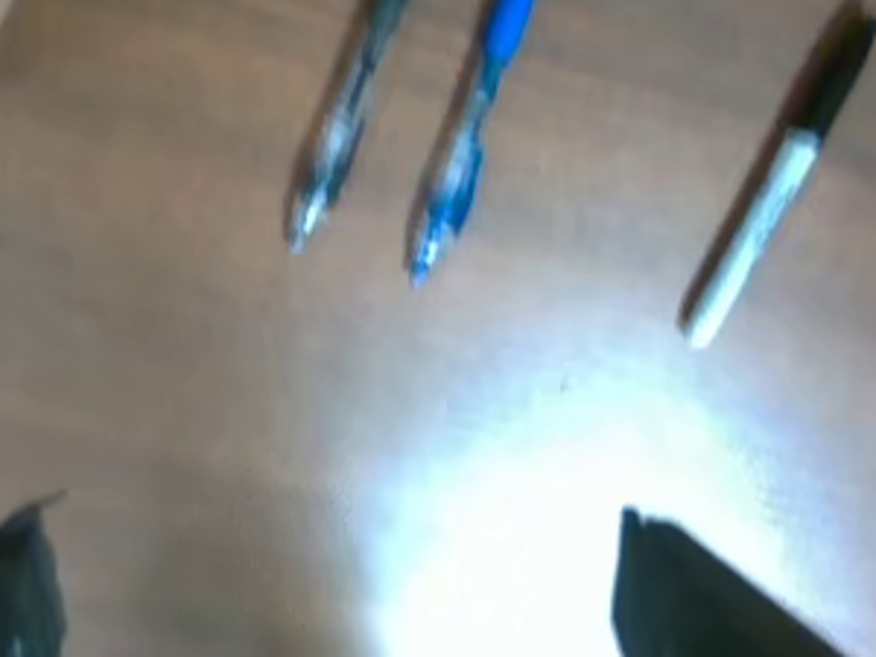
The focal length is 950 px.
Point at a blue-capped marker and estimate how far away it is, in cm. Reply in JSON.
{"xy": [459, 164], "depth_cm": 35.2}
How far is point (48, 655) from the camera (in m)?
0.093
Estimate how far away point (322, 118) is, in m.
0.349
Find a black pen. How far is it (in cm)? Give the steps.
Location: (798, 150)
Opposite edges: (689, 344), (872, 14)
Size in the image = sqrt((872 - 689)**2 + (344 - 14)**2) = 377 px
True size ~ 14.1 cm
Distance from the camera = focal length * true size / size in the image = 950 * 14.1 / 377 = 35.5 cm
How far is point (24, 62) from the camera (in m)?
0.337
